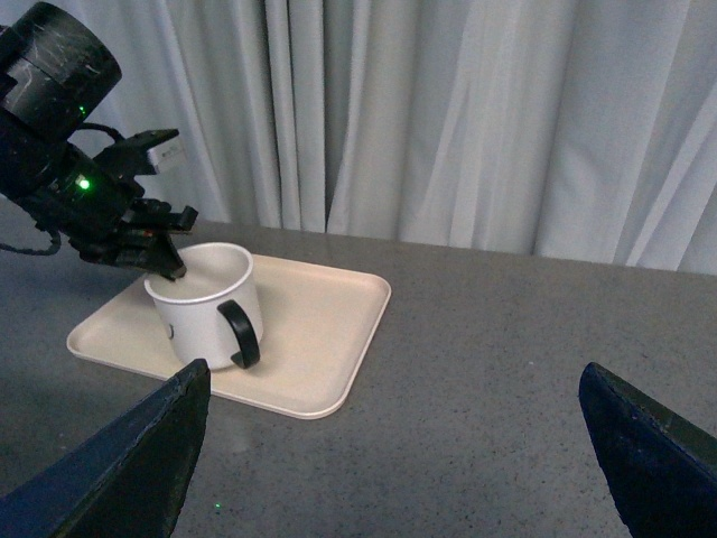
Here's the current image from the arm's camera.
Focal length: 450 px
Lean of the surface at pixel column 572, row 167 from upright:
3 deg
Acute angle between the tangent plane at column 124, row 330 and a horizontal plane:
1 deg
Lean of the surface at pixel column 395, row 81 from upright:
5 deg
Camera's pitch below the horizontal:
32 deg
